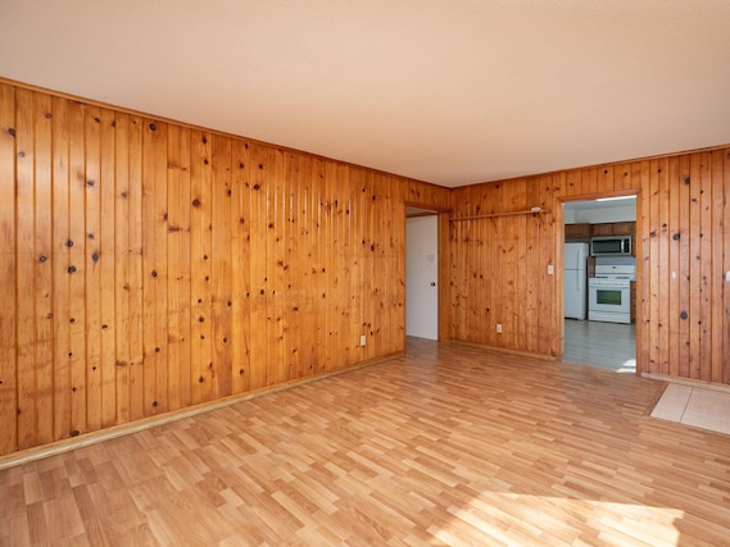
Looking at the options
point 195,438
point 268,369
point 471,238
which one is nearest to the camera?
point 195,438

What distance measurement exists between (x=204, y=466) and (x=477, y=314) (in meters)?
4.31

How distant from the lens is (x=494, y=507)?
1.94 m

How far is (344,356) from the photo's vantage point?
4.48 m

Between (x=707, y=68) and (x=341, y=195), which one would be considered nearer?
(x=707, y=68)

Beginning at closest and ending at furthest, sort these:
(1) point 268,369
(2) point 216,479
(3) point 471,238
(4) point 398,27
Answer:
1. (4) point 398,27
2. (2) point 216,479
3. (1) point 268,369
4. (3) point 471,238

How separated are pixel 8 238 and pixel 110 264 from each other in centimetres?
57

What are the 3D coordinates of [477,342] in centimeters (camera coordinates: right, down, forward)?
(176, 108, 565)

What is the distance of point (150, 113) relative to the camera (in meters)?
2.98

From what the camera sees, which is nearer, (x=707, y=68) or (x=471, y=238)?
(x=707, y=68)

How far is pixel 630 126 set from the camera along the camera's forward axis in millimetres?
3109

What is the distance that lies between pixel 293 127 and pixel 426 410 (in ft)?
9.07

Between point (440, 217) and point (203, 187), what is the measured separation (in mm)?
3816

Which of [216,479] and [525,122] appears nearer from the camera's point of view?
[216,479]

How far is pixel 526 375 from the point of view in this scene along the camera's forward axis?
421 cm

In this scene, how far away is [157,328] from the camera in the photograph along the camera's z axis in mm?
3089

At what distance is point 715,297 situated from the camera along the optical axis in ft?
12.2

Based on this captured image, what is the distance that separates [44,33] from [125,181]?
3.65ft

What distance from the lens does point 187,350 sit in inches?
128

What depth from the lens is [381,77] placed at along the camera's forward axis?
2.33m

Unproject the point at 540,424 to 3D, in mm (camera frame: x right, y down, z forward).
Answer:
(1424, 1223, 2919)

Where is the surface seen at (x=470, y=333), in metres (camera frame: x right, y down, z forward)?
(1.67, 0.95, 5.74)

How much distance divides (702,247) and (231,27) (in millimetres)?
4752
